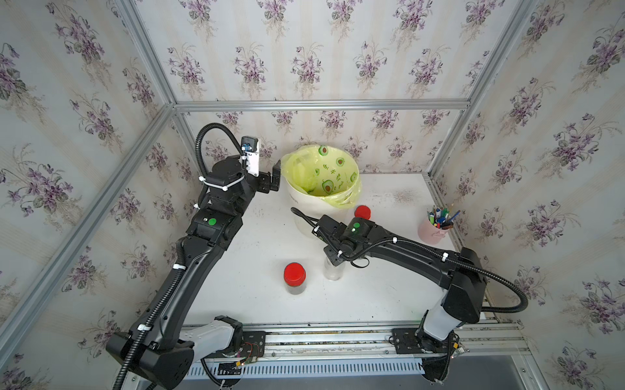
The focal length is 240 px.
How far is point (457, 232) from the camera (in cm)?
107.4
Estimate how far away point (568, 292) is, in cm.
63.4
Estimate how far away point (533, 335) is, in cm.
74.3
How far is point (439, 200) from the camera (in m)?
1.168
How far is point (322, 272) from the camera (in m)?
0.897
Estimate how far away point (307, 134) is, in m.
1.115
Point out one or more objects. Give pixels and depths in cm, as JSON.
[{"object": "left red lid jar", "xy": [295, 274], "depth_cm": 77.2}, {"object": "green avocado print bag", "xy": [331, 174], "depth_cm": 95.7}, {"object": "aluminium frame bars", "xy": [59, 273], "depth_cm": 50.3}]
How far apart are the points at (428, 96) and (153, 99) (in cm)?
105.6
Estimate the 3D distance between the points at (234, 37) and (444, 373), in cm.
125.1
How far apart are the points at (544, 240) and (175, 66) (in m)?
1.335
